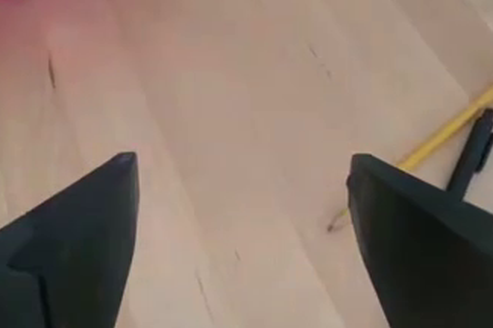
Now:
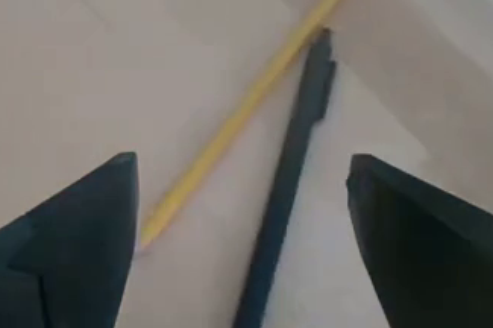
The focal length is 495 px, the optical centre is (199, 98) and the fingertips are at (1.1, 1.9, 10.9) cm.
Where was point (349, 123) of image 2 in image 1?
out of view
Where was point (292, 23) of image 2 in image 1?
[463, 101]
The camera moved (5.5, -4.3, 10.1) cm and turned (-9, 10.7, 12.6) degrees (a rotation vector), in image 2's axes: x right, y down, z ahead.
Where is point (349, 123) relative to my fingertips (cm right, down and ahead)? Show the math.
In image 1: out of view, so can't triangulate
Depth by eye ≈ 20.7 cm
Right of the camera = (x - centre x) * depth / focal length = (349 - 199) * 20.7 / 495 = 6.3 cm
Down from the camera = (y - centre y) * depth / focal length = (123 - 98) * 20.7 / 495 = 1.0 cm
From the fingertips = (right, down, depth) - fingertips = (6.3, 1.0, 20.7) - (1.1, 1.9, 10.9) = (5.2, -0.9, 9.8) cm
Between the fingers? no
